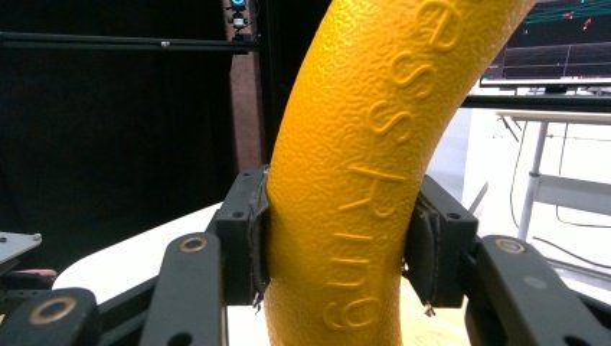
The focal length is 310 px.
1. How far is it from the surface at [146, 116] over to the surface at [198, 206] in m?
Straight line: 0.47 m.
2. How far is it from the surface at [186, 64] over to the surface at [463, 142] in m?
Straight line: 1.32 m.
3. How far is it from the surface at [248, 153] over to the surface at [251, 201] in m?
Straight line: 1.56 m.
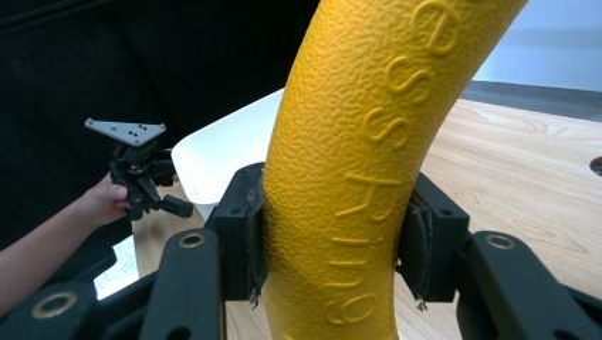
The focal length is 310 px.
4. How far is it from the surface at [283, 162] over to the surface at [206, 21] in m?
Straight line: 1.32 m.
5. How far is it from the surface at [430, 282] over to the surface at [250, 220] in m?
Straight line: 0.05 m.
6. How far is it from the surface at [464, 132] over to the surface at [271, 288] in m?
Straight line: 0.47 m.
